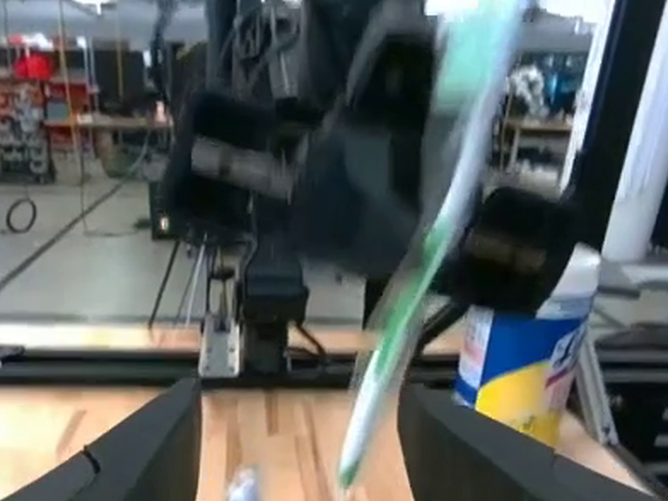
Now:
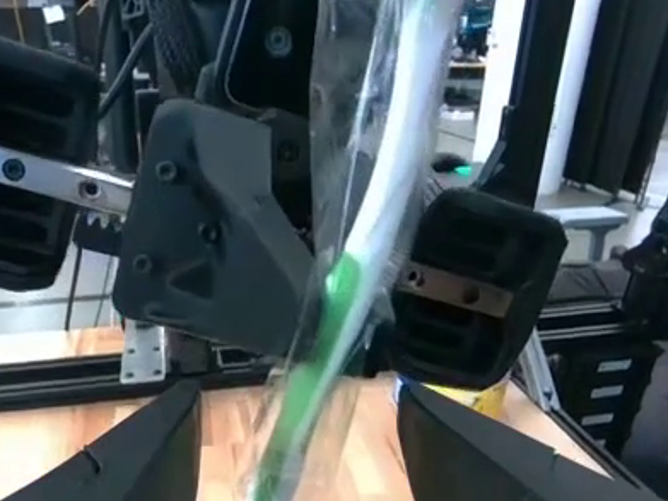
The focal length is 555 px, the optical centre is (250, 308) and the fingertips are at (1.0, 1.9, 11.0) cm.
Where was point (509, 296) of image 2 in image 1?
[545, 261]
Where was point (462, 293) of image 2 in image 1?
[507, 255]
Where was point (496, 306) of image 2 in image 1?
[532, 264]
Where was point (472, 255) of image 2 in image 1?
[517, 230]
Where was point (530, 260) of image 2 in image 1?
[559, 232]
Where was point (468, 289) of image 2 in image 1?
[512, 253]
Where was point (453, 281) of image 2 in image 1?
[501, 246]
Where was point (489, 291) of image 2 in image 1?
[529, 256]
